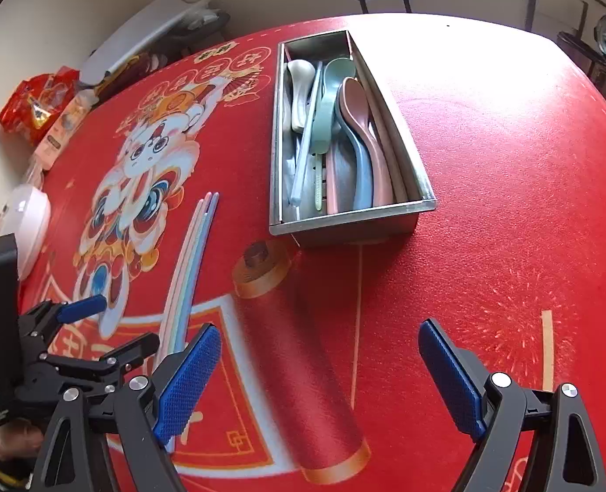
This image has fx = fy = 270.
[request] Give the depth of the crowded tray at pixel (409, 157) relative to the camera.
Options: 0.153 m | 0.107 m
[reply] 0.153 m
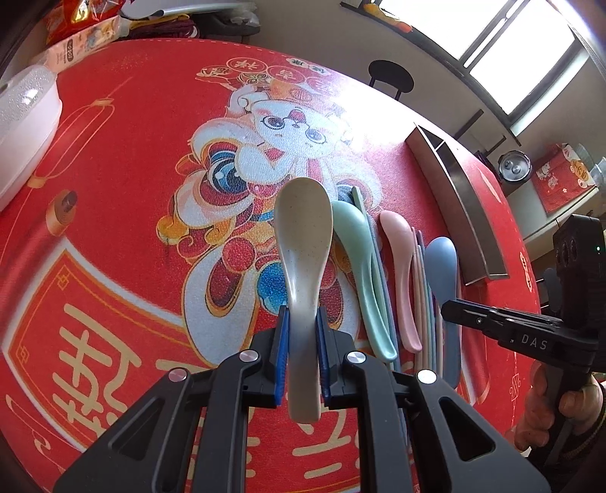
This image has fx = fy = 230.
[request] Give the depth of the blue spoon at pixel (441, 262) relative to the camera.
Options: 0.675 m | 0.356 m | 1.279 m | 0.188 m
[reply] 0.188 m
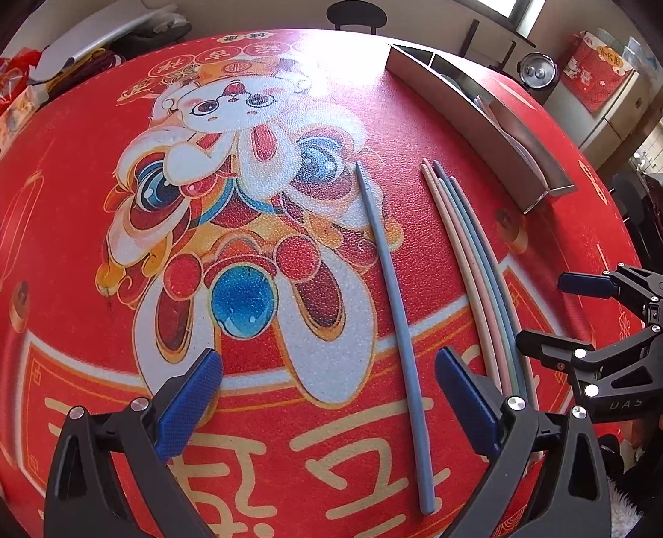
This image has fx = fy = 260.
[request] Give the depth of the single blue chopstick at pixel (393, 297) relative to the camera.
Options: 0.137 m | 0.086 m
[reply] 0.137 m
